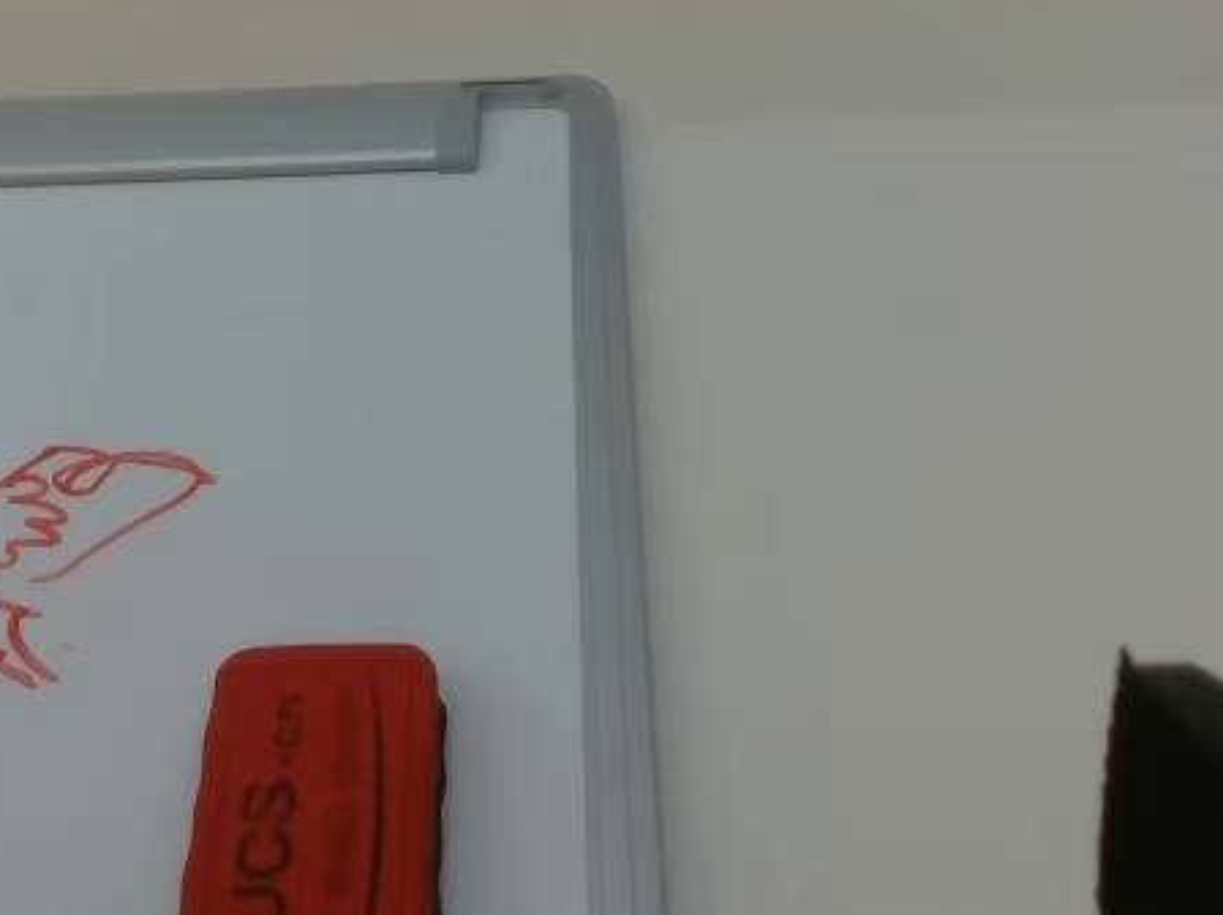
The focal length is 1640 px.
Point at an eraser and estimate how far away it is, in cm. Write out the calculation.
Location: (306, 831)
Endpoints: (193, 815), (441, 822)
Apparent size = √((441 - 193)² + (822 - 815)²) = 248 px
True size ≈ 5.8 cm
Distance from the camera = focal length · true size / apparent size = 1640 · 5.8 / 248 = 38.4 cm
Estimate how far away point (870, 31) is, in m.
0.65
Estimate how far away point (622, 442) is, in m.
0.49
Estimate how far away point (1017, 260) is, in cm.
54.3
